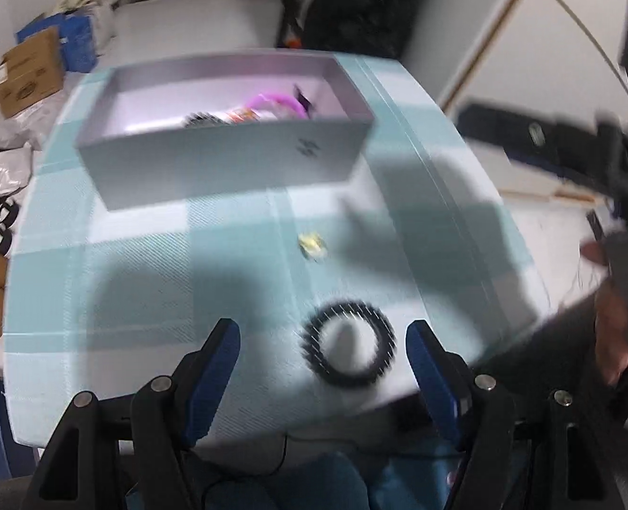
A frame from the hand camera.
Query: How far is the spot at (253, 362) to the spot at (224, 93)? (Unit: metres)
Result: 0.206 m
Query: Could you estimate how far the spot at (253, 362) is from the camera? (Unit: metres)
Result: 0.144 m
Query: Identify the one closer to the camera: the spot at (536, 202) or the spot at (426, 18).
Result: the spot at (426, 18)
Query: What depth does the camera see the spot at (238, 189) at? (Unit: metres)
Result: 0.189 m
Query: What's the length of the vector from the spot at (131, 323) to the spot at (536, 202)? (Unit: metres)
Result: 1.252 m
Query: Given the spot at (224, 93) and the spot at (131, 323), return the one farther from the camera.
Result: the spot at (224, 93)
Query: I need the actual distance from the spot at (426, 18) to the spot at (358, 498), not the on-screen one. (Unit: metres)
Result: 0.703 m
